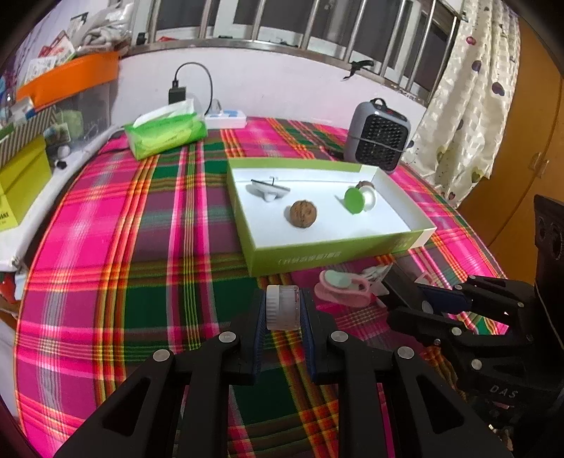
Kindly provide the distance between the green box at x=335, y=254 and the grey heater at x=379, y=136. Answer in millimetres.
Answer: 267 millimetres
how far between the walnut at x=303, y=213 and the green-and-white spool at x=356, y=199
Answer in millimetres.
Answer: 84 millimetres
What is the distance between the small white-capped jar at x=282, y=315 and the green tissue pack at x=166, y=136, measured point to point in millimetres?
Answer: 331 millimetres
Tell me the distance from the viewpoint to the green-and-white spool at x=356, y=199. Answer in millimetres.
Answer: 252 millimetres
